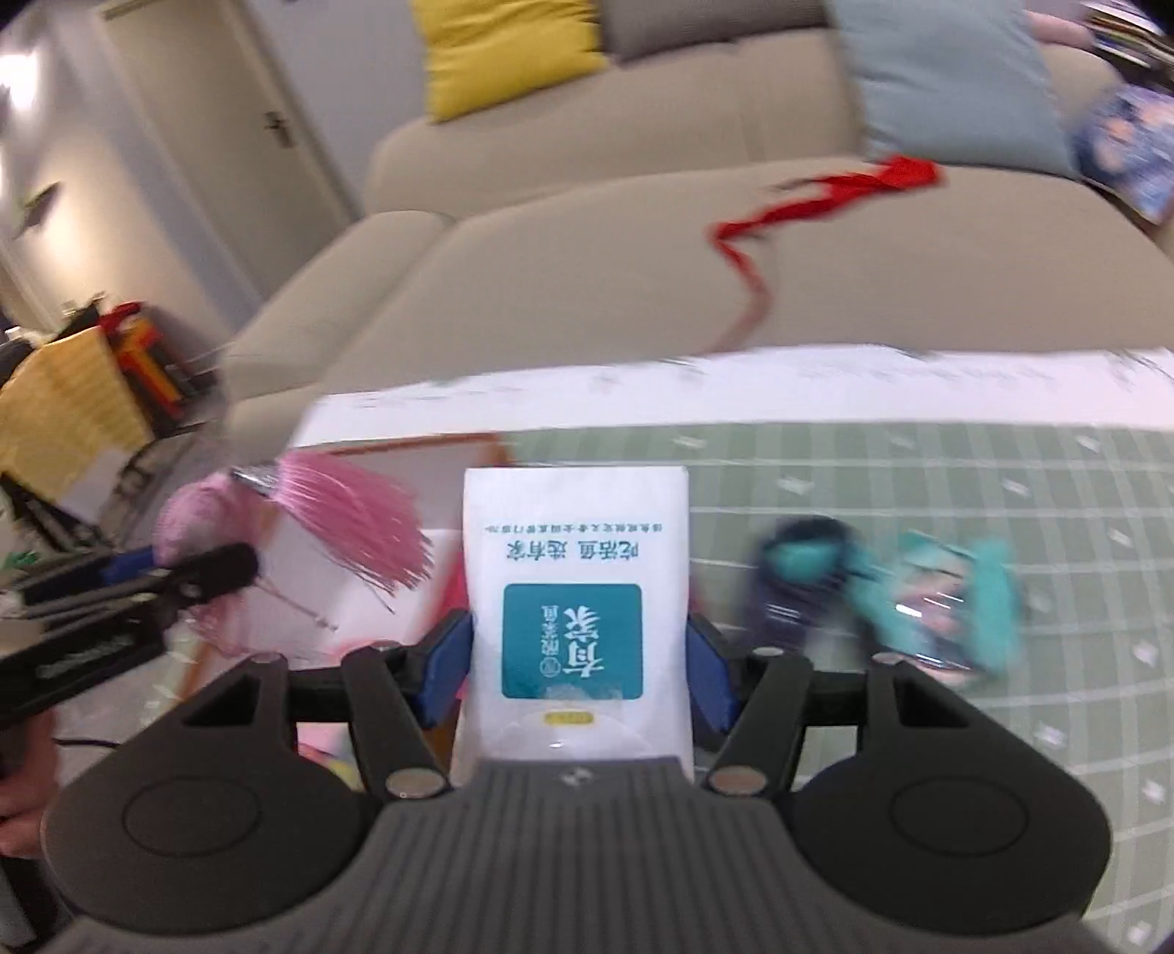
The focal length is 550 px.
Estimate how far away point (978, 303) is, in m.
0.469
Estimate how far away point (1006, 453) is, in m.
0.354
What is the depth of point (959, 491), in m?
0.354
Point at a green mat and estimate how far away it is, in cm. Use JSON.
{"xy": [954, 470], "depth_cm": 36.7}
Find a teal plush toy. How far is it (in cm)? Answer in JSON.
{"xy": [946, 599], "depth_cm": 28.3}
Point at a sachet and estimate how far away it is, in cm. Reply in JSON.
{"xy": [195, 525], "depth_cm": 17.4}
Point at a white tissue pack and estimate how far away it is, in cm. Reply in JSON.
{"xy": [577, 595], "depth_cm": 12.5}
